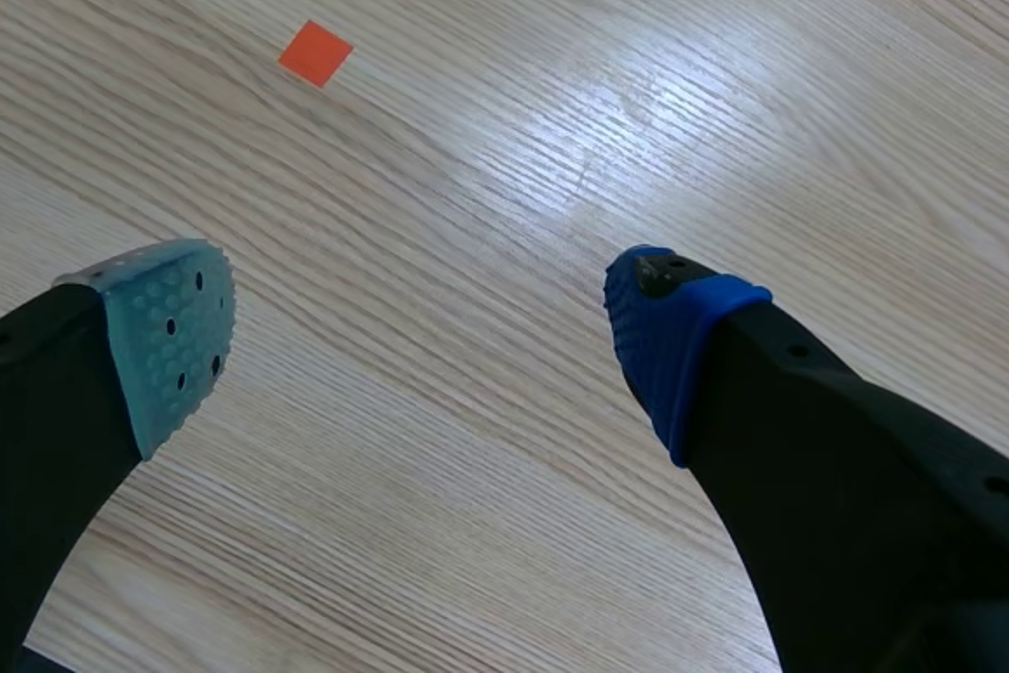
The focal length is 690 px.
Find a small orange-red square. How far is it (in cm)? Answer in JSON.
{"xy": [316, 53], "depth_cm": 25.2}
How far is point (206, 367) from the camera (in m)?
0.12
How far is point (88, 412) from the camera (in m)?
0.09
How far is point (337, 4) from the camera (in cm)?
25.7
